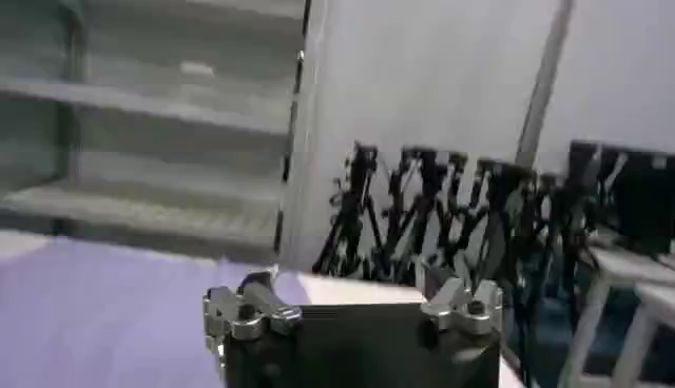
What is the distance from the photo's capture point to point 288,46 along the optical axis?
137.4cm

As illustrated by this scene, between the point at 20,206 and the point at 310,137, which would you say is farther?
the point at 310,137

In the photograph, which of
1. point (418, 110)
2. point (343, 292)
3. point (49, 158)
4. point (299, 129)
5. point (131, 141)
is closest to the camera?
point (343, 292)

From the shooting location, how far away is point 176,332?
432 millimetres

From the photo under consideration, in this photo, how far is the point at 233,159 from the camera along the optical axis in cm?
146.7

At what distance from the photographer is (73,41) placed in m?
1.295

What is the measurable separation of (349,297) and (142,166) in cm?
111.9

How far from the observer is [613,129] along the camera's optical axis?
1.691 metres

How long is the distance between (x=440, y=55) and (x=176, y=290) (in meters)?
1.481

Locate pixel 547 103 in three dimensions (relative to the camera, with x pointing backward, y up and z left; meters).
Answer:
(-1.651, 0.461, -0.983)

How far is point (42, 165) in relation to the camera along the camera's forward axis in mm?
1189

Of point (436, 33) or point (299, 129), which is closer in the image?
point (299, 129)

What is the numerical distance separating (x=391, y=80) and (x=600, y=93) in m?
1.005

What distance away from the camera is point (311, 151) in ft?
5.218

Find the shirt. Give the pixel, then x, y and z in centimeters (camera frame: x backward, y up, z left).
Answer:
[96,307], at (-45.6, -14.1, 32.4)

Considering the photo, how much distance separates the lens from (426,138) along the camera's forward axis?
5.433 feet

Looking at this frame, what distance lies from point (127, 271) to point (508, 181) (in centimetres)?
121.3

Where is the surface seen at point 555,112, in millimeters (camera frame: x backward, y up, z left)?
(-1672, 426, -1031)
